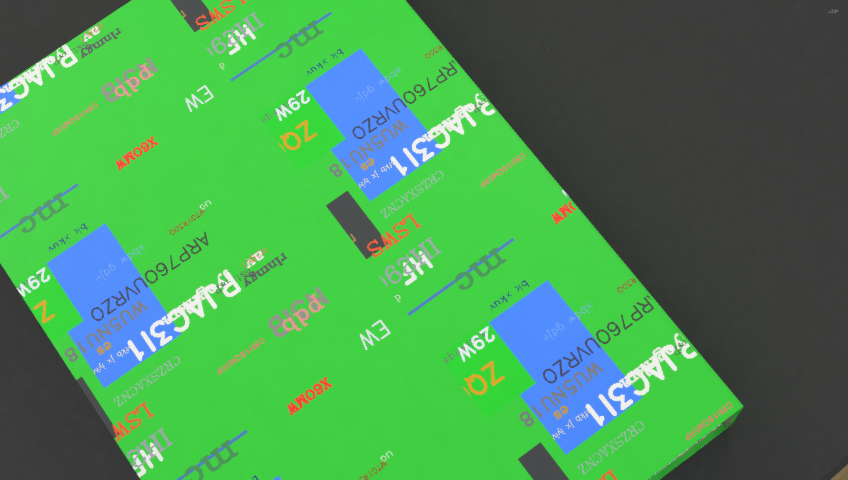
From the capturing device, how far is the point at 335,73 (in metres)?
0.447

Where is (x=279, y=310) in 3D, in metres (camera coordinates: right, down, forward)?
(-0.044, 0.022, 0.422)

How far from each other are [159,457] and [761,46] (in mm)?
241

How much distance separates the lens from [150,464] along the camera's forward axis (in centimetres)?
41.0

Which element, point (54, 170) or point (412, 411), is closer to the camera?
point (412, 411)

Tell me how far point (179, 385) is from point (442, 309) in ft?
0.271

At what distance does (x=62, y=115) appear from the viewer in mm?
450

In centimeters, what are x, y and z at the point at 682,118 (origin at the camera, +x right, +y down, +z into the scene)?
(8.7, -4.1, 46.4)

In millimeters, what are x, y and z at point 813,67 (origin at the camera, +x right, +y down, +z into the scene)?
(131, -58, 466)

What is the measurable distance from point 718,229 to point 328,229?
12.7 cm

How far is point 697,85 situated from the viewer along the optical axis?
0.467 metres

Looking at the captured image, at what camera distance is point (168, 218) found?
17.13 inches

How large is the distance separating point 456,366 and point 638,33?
141 mm

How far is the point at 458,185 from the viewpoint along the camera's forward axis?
16.97 inches

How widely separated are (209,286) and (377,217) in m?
0.056

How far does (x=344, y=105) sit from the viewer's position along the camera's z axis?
0.443m

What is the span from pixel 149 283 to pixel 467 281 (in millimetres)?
99

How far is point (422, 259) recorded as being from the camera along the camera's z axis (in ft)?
1.391

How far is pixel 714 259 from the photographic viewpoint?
0.447m
